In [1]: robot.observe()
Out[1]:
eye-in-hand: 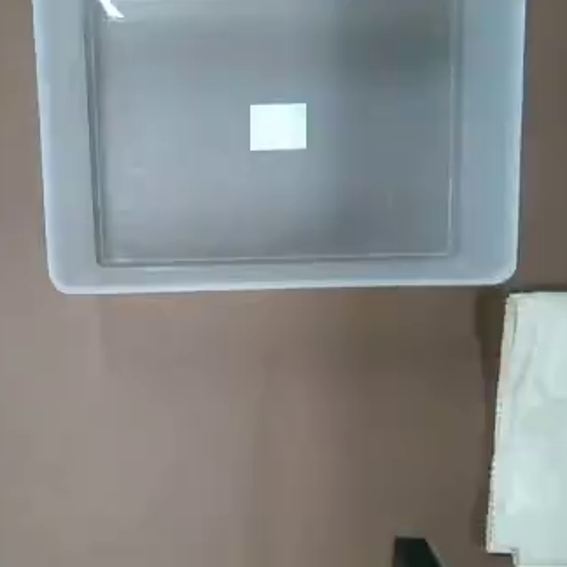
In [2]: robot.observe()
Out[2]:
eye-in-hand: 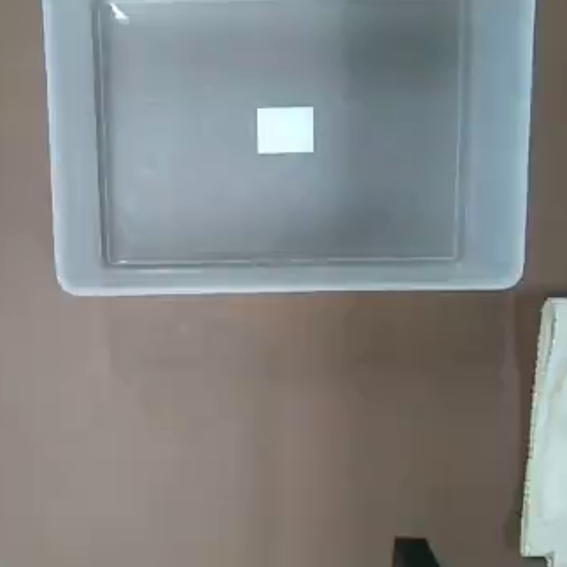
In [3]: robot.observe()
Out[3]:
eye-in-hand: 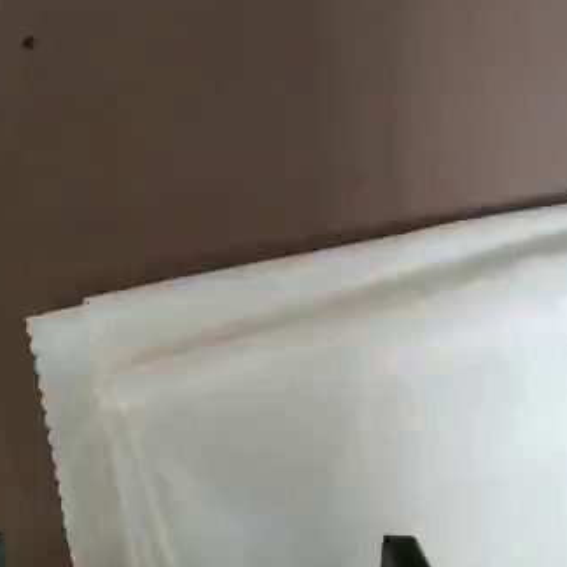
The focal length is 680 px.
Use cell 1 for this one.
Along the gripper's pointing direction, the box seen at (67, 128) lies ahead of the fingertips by 14 in.
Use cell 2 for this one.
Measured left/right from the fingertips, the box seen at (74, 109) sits 4 in to the left.
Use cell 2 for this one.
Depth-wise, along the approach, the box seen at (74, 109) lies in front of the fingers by 14 in.
